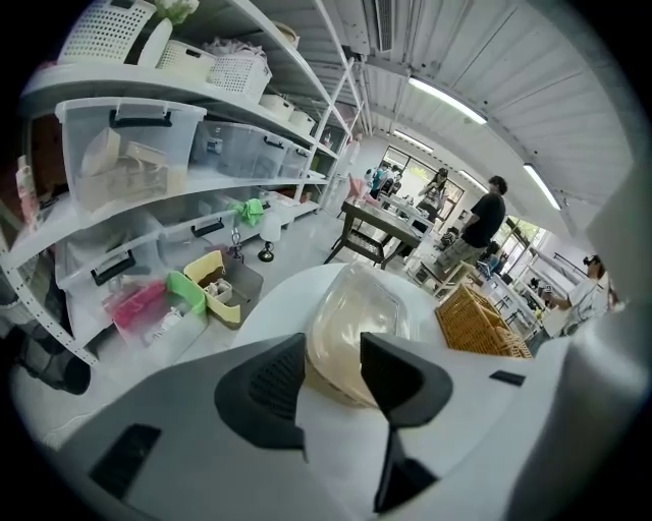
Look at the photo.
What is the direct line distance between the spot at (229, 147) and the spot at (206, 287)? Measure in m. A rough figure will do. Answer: approx 0.8 metres
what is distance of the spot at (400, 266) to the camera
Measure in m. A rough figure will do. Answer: Roughly 2.3 metres.
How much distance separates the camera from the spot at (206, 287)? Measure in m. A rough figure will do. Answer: 0.7 metres, roughly.
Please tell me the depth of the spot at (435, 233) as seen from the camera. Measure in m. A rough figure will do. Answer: Its depth is about 4.9 metres.
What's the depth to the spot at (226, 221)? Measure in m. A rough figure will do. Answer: Roughly 0.7 metres from the viewpoint.
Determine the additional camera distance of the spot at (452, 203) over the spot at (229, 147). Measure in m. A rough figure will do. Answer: 3.7 metres, approximately.
